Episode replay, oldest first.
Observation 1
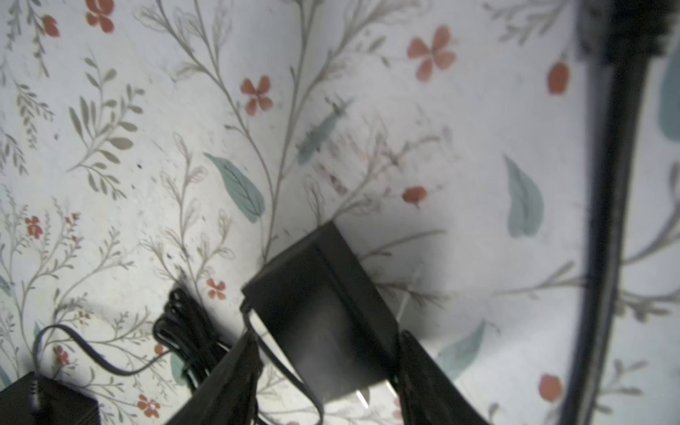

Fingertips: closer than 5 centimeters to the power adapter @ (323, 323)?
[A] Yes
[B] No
A
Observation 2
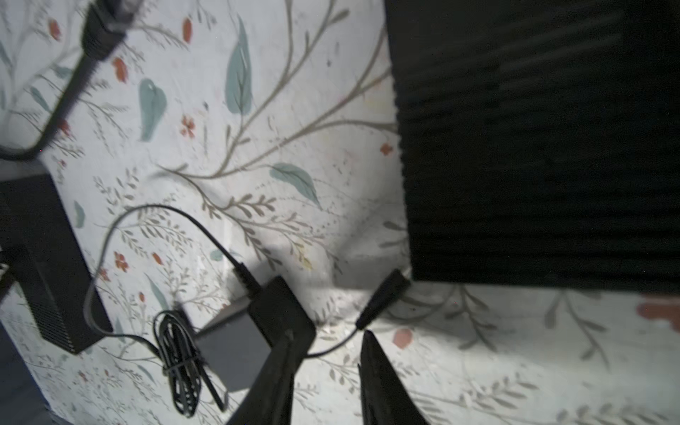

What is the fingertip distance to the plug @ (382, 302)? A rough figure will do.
3 centimeters
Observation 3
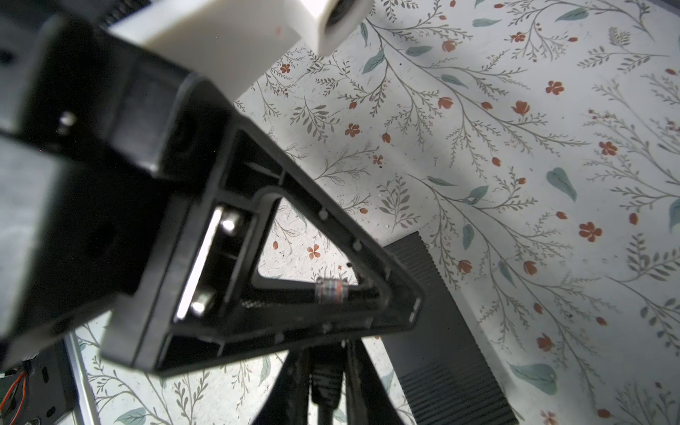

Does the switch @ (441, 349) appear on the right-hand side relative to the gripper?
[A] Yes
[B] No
A
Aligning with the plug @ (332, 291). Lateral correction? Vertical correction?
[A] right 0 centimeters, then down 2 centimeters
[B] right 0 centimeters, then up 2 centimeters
B
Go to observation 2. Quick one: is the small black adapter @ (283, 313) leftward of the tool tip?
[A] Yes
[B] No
A
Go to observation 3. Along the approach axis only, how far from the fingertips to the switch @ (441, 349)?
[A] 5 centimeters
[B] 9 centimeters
A
